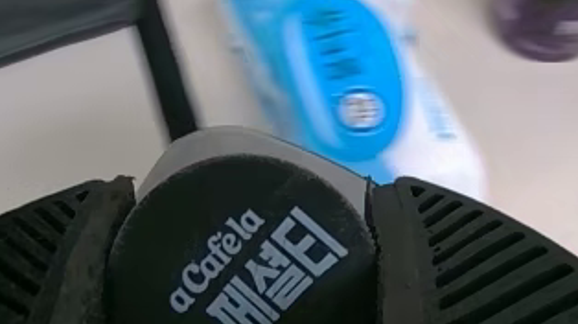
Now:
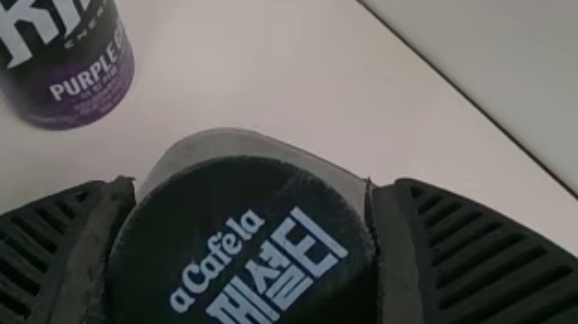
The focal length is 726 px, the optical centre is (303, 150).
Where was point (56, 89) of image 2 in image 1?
[563, 24]
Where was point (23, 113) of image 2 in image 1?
[511, 35]
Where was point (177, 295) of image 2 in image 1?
moved
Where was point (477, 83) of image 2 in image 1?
out of view
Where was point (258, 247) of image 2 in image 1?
moved
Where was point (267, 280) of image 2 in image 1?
moved
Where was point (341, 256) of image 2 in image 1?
moved
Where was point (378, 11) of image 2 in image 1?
out of view
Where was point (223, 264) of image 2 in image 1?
moved
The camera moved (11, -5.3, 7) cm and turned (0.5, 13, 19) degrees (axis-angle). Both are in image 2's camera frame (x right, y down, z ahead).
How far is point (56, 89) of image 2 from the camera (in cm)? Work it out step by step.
Same point in image 1: (563, 24)
Lens distortion: small
Corrected for the turn = (563, 24) rotated by (-0.5, -13, -19) degrees = (340, -12)
Disparity in x = 340 - 56 = 284 px
Pixels from centre = 340 - 303 = 37 px
Depth = (focal length * move right - pixels from centre * move ahead) / disparity = (726 * 11 - 37 * 7) / 284 = (7986 - 259) / 284 = 7727 / 284 = 27.2 cm
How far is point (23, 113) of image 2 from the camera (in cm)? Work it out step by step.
Same point in image 1: (511, 35)
Lens distortion: small
Corrected for the turn = (511, 35) rotated by (-0.5, -13, -19) degrees = (298, 12)
Disparity in x = 298 - 23 = 275 px
Pixels from centre = 298 - 303 = -5 px
Depth = (focal length * move right - pixels from centre * move ahead) / disparity = (726 * 11 - (-5) * 7) / 275 = (7986 - (-35)) / 275 = 8021 / 275 = 29.2 cm
